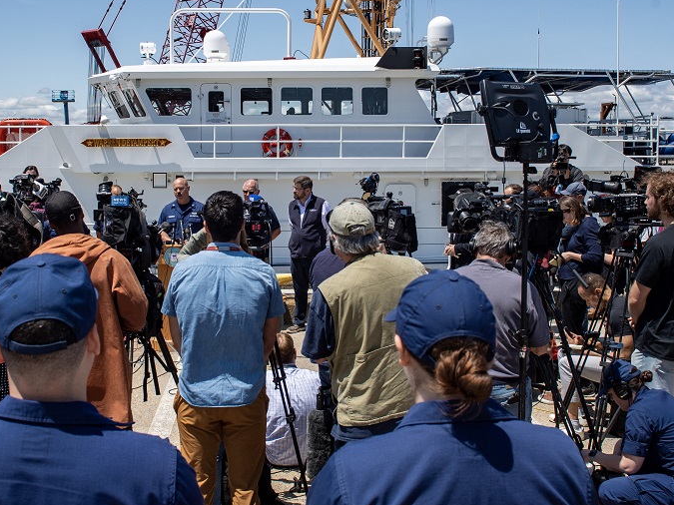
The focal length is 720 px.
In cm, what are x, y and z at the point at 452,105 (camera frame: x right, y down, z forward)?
(250, -322, 1574)

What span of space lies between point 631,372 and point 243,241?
7.36 feet

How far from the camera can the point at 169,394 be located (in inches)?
243

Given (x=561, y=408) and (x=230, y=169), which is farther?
(x=230, y=169)

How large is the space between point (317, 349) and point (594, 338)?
290 cm

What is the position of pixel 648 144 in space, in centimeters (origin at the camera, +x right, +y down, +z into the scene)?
(638, -226, 1532)

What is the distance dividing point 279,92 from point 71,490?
11.8 meters

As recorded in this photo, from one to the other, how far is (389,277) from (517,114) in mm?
1099

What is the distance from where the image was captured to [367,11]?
16.8 metres

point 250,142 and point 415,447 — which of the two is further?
point 250,142

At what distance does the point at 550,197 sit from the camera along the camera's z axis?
7102 mm

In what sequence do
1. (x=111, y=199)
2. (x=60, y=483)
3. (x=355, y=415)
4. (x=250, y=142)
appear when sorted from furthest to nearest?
(x=250, y=142)
(x=111, y=199)
(x=355, y=415)
(x=60, y=483)

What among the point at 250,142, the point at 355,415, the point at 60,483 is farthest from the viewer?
the point at 250,142

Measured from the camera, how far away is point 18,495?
5.13 ft

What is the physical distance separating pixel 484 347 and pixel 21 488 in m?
1.13

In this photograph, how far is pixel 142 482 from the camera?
5.35ft

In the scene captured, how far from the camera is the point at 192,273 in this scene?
357 cm

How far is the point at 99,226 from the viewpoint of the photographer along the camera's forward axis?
551 centimetres

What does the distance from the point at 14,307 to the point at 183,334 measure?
191 centimetres

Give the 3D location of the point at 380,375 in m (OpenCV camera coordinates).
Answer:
(0.20, 0.58, 3.49)

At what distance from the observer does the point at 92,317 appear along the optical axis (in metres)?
1.76

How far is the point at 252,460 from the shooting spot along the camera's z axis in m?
3.66

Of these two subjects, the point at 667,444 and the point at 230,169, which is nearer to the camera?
the point at 667,444
